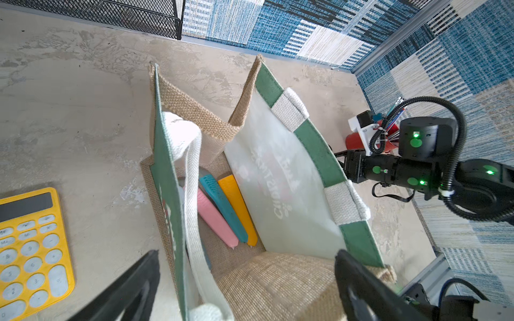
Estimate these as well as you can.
| the yellow calculator L/R of the fingertips | left |
| TCP advance needed to reach the yellow calculator (mm) | 76 |
